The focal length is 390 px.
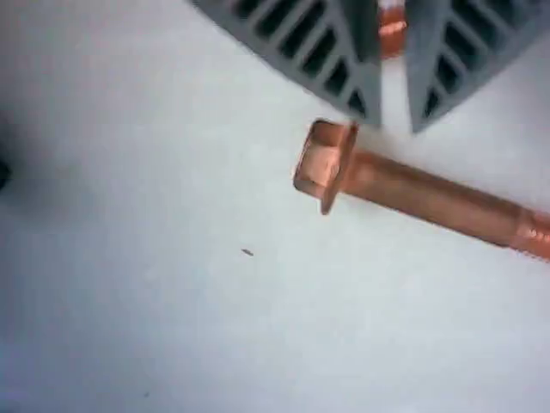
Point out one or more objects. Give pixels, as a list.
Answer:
- bolt (412, 194)

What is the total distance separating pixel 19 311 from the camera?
5.93 inches
